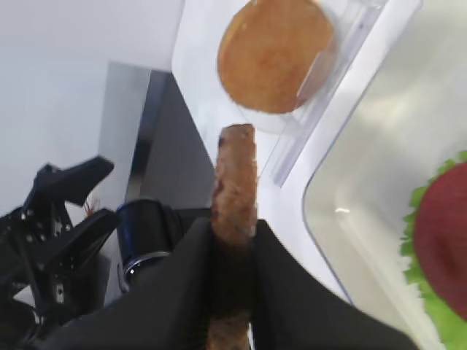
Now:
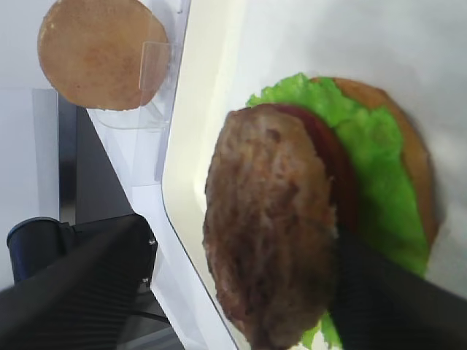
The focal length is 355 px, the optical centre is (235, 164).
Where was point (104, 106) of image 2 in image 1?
[260, 107]
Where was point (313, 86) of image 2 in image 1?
out of view
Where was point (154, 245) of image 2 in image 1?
hidden
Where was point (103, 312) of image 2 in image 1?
on the gripper
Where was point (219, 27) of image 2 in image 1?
[428, 53]
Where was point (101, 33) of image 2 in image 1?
[283, 38]
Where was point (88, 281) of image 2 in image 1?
on the gripper
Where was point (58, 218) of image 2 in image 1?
[123, 191]
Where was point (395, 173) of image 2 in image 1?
out of view
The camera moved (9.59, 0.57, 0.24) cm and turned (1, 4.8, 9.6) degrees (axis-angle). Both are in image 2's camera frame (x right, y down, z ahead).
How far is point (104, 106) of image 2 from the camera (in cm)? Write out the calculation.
Same point in image 1: (260, 107)
Lens distortion: small
Without the rotation = (260, 107) rotated by (-1, -4.8, -9.6) degrees = (221, 113)
Parallax in x = 221 - 104 = 117 px
Pixels from centre = 221 - 235 = -14 px
Depth = (focal length · move right - pixels from centre · move ahead) / parallax = (355 · 9.59 - (-14) · 0.24) / 117 = (3404.45 - (-3.36)) / 117 = 3407.81 / 117 = 29.1 cm
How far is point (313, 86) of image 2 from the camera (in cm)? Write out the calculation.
Same point in image 1: out of view, so can't triangulate
Depth ≈ 14.2 cm
